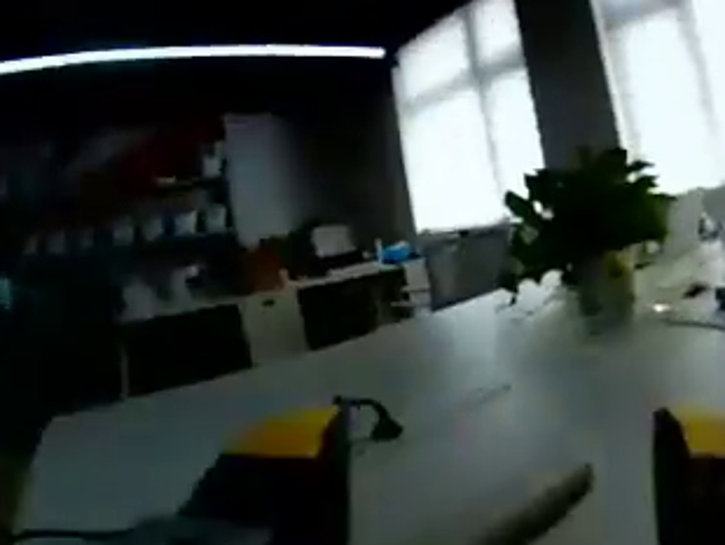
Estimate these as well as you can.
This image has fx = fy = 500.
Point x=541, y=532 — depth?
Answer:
About 0.34 meters.
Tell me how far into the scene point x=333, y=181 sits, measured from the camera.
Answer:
About 5.32 meters.
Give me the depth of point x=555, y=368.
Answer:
About 0.72 meters.
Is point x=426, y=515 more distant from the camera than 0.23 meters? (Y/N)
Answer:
Y.
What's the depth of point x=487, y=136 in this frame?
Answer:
About 3.48 meters.
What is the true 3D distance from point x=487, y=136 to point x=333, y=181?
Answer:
About 2.23 meters.
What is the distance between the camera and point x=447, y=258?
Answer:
About 3.19 meters.
